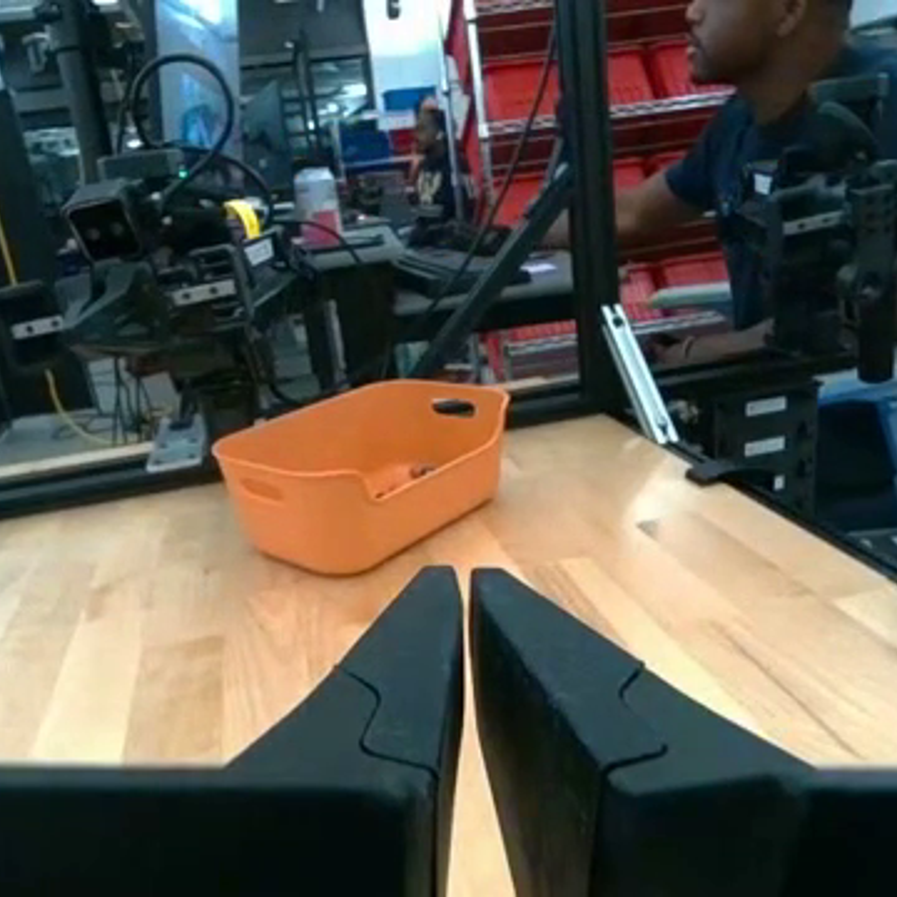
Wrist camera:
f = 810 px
Question: Looking at the orange tray @ <352, 474>, how wide is it, in meters? No need to be exact. Leave out the unit.
Answer: 0.21

Question: From this vantage point, how far off is the orange tray @ <352, 474>, in meters? No need to be exact. Leave out the unit.
Answer: 0.51

